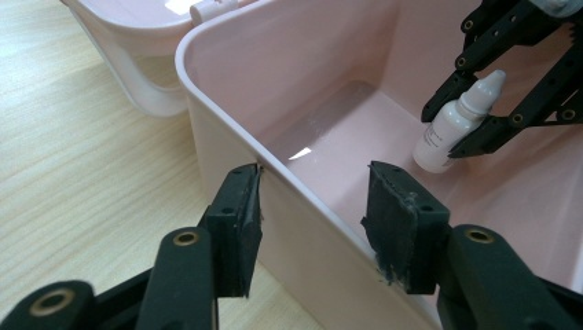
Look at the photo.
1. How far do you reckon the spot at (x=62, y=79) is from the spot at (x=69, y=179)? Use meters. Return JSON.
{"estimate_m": 0.097}
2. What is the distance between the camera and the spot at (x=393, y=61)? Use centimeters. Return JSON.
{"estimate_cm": 27.7}
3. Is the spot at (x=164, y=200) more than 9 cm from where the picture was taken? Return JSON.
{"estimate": true}
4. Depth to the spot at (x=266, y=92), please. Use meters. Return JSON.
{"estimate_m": 0.194}
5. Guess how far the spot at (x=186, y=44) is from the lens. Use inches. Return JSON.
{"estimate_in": 3.8}
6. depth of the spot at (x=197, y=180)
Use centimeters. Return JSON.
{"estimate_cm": 22.2}
